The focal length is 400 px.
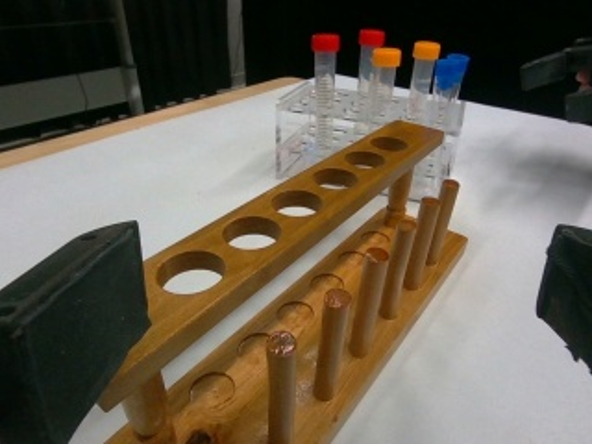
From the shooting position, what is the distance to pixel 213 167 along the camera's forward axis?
0.405 m

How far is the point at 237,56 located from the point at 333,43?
2.681 m

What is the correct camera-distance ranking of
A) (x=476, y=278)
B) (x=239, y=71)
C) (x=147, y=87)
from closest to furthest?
(x=476, y=278), (x=147, y=87), (x=239, y=71)

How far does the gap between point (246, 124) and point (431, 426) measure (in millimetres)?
415

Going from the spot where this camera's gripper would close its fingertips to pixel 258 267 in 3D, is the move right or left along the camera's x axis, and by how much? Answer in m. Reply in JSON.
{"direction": "left", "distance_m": 0.025}

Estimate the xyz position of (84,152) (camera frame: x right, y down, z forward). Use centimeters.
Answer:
(-22.7, -7.4, 43.3)

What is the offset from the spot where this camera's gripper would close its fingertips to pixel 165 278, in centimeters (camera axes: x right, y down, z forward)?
(-5.7, 1.2, 2.7)

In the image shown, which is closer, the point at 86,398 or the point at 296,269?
the point at 86,398

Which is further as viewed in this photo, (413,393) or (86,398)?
(413,393)

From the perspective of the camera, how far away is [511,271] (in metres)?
0.273

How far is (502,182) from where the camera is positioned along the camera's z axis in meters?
0.384

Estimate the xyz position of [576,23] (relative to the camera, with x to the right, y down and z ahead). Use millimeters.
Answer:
(578, -410, 811)

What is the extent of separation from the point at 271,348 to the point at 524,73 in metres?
0.404

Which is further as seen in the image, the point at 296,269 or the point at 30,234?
the point at 30,234

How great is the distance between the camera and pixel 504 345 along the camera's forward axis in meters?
0.219

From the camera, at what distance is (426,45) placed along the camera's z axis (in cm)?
33.3

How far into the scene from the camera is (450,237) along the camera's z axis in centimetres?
28.0

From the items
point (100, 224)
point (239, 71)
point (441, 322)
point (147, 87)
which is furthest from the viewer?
point (239, 71)

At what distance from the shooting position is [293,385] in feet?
0.432

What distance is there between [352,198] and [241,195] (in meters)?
0.191

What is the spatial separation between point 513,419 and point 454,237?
126mm

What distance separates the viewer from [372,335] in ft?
0.617

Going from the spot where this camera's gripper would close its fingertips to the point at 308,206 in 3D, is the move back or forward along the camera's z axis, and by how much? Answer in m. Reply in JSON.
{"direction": "forward", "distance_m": 0.074}

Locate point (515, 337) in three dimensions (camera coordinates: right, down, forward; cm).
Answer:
(12.4, 6.5, 22.3)

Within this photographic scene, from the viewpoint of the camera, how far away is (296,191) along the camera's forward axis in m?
0.185

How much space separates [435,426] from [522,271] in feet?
0.473

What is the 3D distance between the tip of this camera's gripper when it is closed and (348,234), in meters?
0.199
